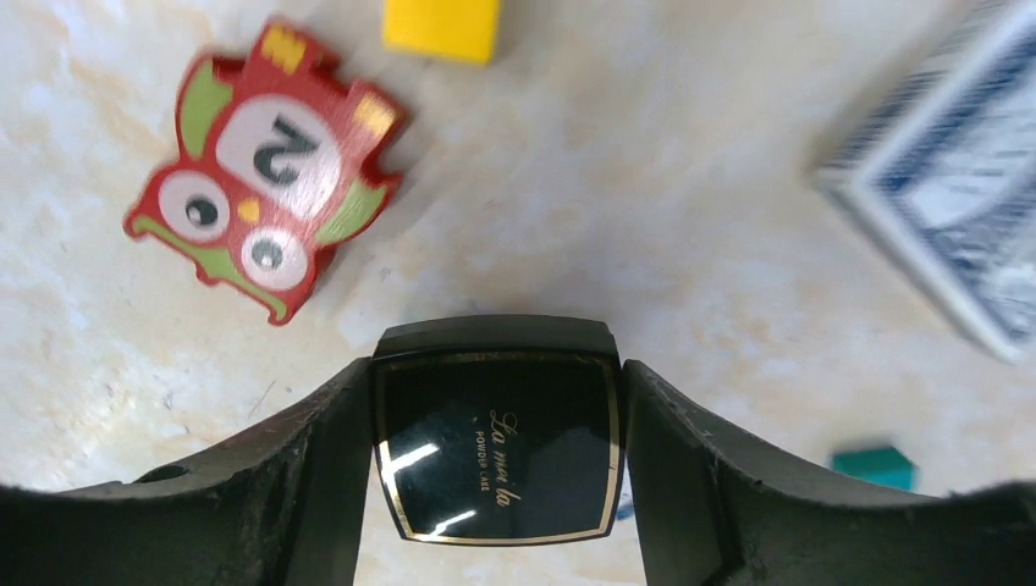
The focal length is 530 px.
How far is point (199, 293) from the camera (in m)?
0.16
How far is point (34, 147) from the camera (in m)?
0.14
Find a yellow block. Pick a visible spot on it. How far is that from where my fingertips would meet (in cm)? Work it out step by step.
Where the fingertips would meet: at (504, 369), depth ~ 14.9 cm
Yellow block: at (433, 27), depth ~ 11.8 cm
Forward = object depth - fingertip depth = 11.8 - 14.9 = -3.1 cm
Right of the fingertips ~ -1.5 cm
Down from the fingertips ~ -8.1 cm
Distance = sqrt(forward**2 + right**2 + down**2) = sqrt((-3.1)**2 + (-1.5)**2 + (-8.1)**2) = 8.8 cm
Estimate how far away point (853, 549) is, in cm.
5.1
